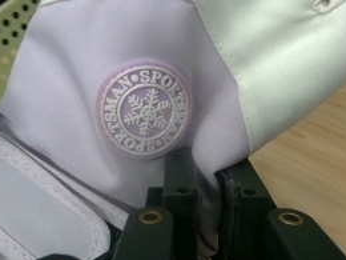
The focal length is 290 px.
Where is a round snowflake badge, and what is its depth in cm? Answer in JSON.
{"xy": [144, 111], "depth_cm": 9.1}
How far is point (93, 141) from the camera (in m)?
0.094
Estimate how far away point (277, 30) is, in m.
0.082
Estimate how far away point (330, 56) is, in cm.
8.2
